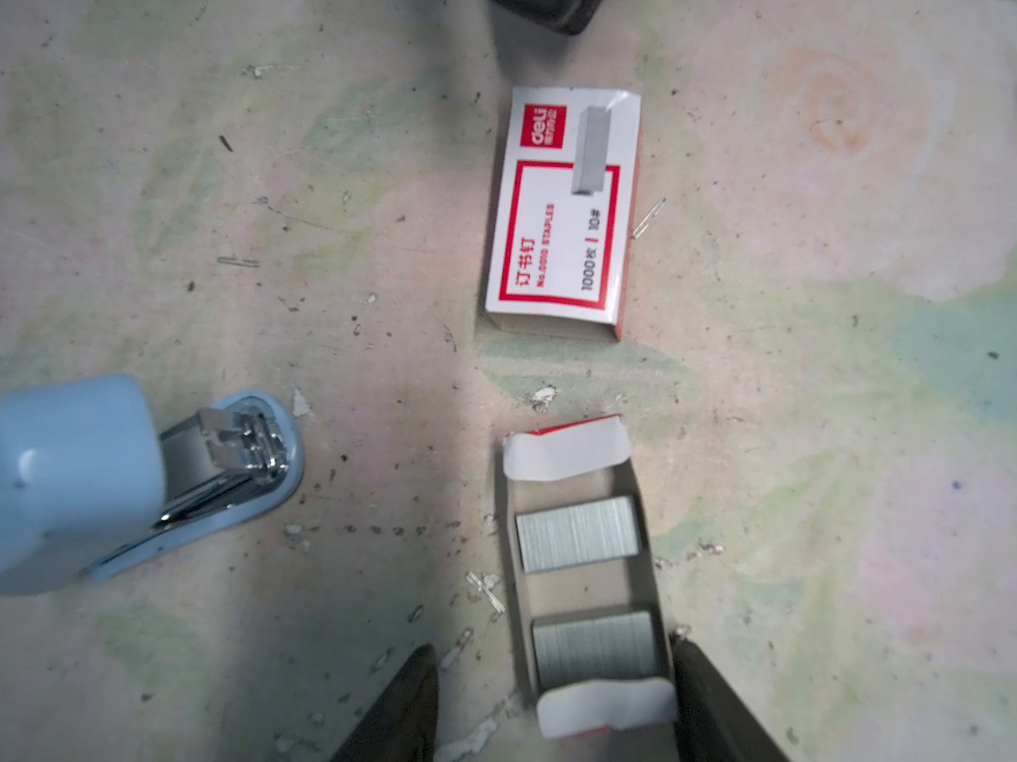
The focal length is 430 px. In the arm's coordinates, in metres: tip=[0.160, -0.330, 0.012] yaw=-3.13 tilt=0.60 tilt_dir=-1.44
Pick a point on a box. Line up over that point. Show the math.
Box: at (561, 236)
Spot straight below the gripper: (547, 660)
Offset right in the image ≈ 0.004 m
Offset up in the image ≈ 0.088 m
Image right, in the arm's axes = (cos(yaw), sin(yaw)) = (cos(-3.13), sin(-3.13)) = (-1.000, -0.012)
Image up, in the arm's axes = (-sin(yaw), cos(yaw)) = (0.012, -1.000)
Move = offset right * image right + offset up * image up = 0.004 * (-1.000, -0.012) + 0.088 * (0.012, -1.000) = (-0.003, -0.088) m
New position = tip + move = (0.160, -0.330) + (-0.003, -0.088) = (0.157, -0.418) m
Length of the move = sqrt((-0.003)^2 + (-0.088)^2) = 0.088 m
Already lined up (within 0.02 m)? 0.088 >= 0.02, so no
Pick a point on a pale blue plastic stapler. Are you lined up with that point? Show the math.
Pale blue plastic stapler: at (82, 493)
Spot straight below the gripper: (547, 660)
Offset right in the image ≈ -0.073 m
Offset up in the image ≈ 0.037 m
Image right, in the arm's axes = (cos(yaw), sin(yaw)) = (cos(-3.13), sin(-3.13)) = (-1.000, -0.012)
Image up, in the arm's axes = (-sin(yaw), cos(yaw)) = (0.012, -1.000)
Move = offset right * image right + offset up * image up = -0.073 * (-1.000, -0.012) + 0.037 * (0.012, -1.000) = (0.073, -0.036) m
New position = tip + move = (0.160, -0.330) + (0.073, -0.036) = (0.233, -0.366) m
Length of the move = sqrt(0.073^2 + (-0.036)^2) = 0.081 m
Lined up (within 0.02 m)? 0.081 >= 0.02, so no
